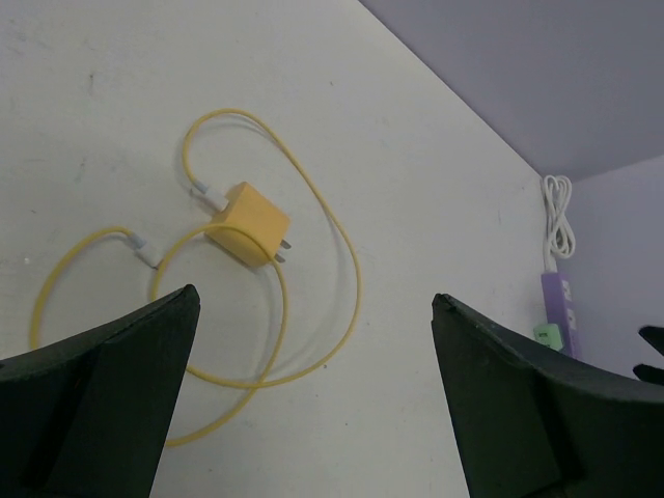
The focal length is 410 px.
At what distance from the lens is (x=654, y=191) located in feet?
2.470

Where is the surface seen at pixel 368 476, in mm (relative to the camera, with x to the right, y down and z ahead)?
(31, 182, 325)

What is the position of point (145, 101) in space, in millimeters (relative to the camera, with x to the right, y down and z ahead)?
(-119, -97, 260)

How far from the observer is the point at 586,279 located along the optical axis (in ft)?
2.633

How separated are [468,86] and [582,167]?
37.1cm

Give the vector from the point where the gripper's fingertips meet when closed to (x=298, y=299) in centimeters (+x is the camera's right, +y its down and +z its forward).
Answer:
(-1.9, 1.9, 16.4)

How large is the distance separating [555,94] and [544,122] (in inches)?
2.80

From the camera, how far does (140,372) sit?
0.107 metres

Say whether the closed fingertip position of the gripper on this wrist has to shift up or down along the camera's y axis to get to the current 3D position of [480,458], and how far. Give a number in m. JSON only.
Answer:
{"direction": "down", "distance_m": 0.033}

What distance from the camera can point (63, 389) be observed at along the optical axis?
3.00 inches

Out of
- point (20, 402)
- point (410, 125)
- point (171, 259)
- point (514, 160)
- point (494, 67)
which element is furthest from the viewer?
point (514, 160)

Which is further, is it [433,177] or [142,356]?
[433,177]

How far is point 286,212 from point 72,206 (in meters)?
0.150

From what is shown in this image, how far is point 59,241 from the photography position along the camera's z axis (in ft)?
0.688

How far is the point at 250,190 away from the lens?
0.886 ft

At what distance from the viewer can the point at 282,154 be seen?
1.098 ft

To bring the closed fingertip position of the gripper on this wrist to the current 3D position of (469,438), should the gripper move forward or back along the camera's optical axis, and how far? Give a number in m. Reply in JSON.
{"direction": "back", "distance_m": 0.042}

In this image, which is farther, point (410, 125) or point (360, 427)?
point (410, 125)

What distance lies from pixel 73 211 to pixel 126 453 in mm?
164

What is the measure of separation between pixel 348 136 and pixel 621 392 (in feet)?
1.196

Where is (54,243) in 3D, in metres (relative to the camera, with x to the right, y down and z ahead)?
(-0.143, -0.004, 0.208)

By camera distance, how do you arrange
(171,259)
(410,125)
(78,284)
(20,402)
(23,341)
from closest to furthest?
(20,402)
(23,341)
(78,284)
(171,259)
(410,125)

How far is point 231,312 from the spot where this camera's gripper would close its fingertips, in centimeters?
13.8

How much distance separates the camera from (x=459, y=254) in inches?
19.99

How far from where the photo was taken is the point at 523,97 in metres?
0.619

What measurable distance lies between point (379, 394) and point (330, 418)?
0.061 metres

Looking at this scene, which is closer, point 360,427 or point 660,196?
point 360,427
